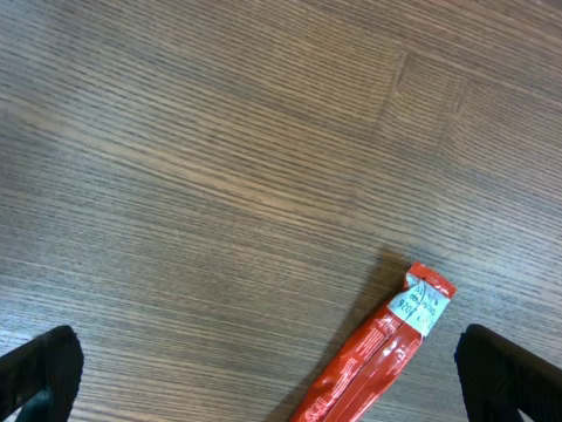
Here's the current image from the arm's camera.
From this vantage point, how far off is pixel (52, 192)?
17.1 centimeters
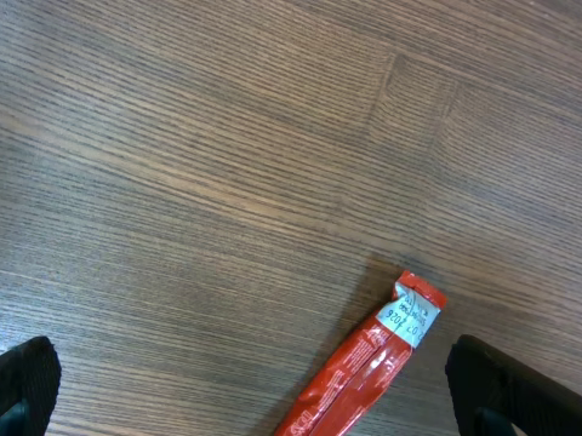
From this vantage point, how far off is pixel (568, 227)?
23.5 centimeters
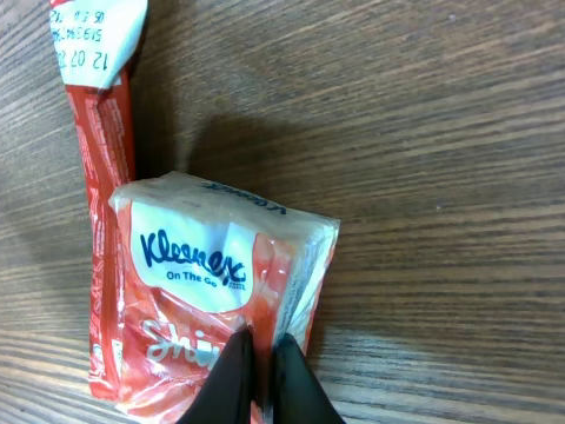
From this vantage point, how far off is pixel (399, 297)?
9.5 centimeters
